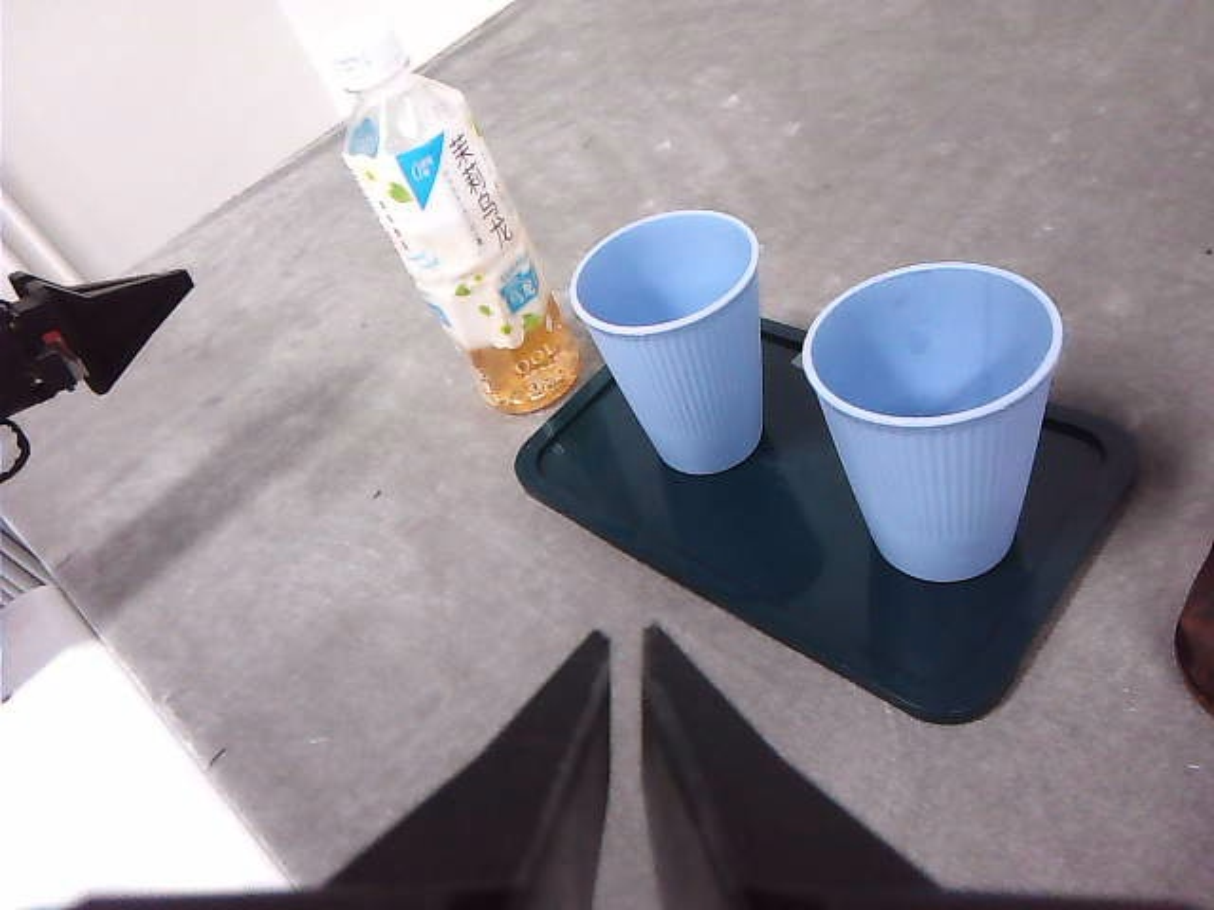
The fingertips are 21.1 cm off the table.
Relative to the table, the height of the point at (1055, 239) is 0.0 cm.
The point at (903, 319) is 8.7 cm above the table.
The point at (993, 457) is 8.2 cm above the table.
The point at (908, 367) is 6.5 cm above the table.
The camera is 31.7 cm above the table.
